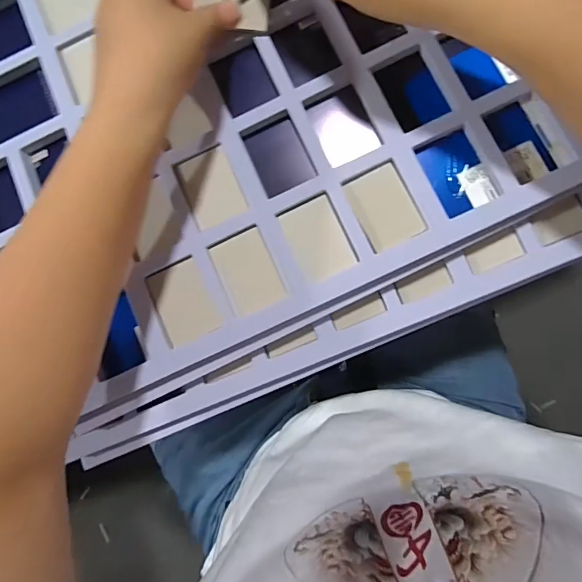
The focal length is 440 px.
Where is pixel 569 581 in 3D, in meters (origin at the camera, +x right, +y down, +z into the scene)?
(0.110, 0.111, 0.189)

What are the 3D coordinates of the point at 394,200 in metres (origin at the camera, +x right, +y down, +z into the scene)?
(0.071, -0.064, 0.290)

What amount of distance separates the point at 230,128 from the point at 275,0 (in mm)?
99

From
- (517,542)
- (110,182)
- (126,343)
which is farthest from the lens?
(126,343)

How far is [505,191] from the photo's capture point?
27.3cm

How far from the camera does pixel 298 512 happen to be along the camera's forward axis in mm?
293

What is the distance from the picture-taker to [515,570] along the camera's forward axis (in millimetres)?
200

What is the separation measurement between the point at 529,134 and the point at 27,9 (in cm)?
39.8

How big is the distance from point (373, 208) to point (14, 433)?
236 mm

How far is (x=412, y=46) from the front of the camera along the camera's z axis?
282mm

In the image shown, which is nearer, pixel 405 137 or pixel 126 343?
pixel 405 137

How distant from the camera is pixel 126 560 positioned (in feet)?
4.487

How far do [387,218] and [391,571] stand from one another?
0.629 ft

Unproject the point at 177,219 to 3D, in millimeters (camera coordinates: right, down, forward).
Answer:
(-79, -54, 312)

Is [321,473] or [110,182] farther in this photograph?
[321,473]

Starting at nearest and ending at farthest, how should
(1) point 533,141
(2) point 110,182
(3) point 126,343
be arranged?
(2) point 110,182 → (1) point 533,141 → (3) point 126,343

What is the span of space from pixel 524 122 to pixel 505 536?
242mm

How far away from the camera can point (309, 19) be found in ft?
0.990

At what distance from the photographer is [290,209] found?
0.299 metres

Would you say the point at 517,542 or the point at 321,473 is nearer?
the point at 517,542

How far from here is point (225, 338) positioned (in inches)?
12.14

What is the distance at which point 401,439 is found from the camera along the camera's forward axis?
0.341 metres

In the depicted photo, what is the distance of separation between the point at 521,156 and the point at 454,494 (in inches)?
8.33
